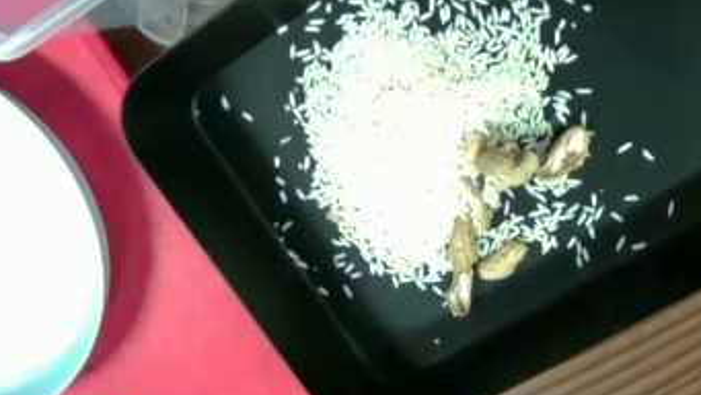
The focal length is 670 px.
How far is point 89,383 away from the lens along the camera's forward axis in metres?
0.37

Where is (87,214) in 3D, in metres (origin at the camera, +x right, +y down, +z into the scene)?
(-0.114, 0.008, 0.317)

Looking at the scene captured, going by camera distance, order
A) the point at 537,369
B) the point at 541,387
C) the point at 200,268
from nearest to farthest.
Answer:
the point at 537,369
the point at 541,387
the point at 200,268

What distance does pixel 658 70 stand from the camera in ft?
0.84

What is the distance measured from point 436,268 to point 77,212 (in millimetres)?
167

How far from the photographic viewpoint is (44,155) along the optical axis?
0.33 m

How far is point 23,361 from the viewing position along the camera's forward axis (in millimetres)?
367

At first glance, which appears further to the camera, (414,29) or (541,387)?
(541,387)

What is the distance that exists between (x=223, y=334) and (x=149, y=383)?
51mm

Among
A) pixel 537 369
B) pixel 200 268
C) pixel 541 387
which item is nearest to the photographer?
pixel 537 369

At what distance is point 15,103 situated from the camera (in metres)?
0.32

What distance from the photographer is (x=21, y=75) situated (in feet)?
1.08

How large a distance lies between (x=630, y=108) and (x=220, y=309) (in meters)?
0.21

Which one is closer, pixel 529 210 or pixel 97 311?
pixel 529 210

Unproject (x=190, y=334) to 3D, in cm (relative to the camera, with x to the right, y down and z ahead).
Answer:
(-7.6, 6.7, 34.5)

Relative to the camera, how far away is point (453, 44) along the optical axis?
276mm

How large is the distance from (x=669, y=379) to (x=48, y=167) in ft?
1.00

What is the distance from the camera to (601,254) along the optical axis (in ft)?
0.93

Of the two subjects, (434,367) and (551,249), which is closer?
(551,249)

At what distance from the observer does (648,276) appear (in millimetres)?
271

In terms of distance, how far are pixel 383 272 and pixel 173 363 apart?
120 mm

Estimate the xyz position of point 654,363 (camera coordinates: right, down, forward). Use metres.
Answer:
(0.142, 0.078, 0.293)

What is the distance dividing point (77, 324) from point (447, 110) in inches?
8.28
